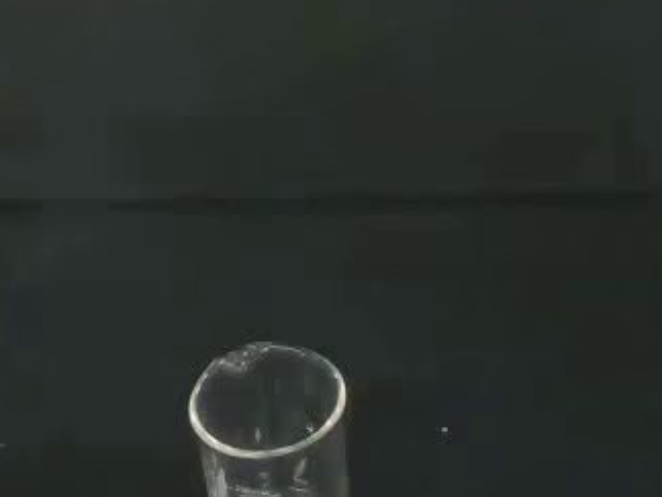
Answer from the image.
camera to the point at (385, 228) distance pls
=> about 78.4 cm
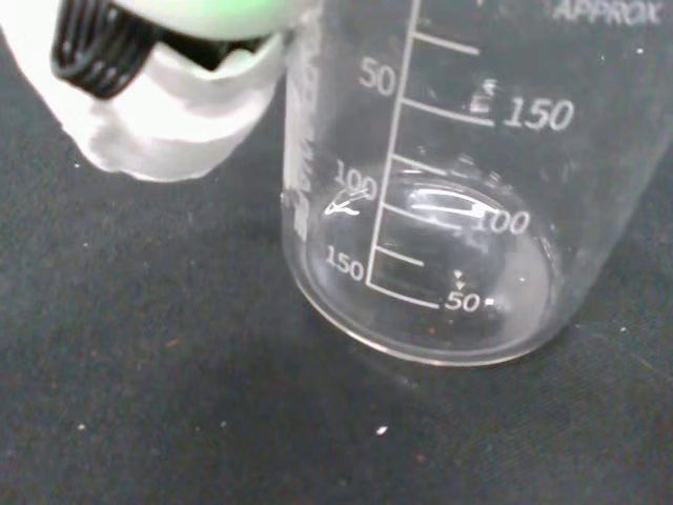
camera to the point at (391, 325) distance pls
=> about 12.9 cm
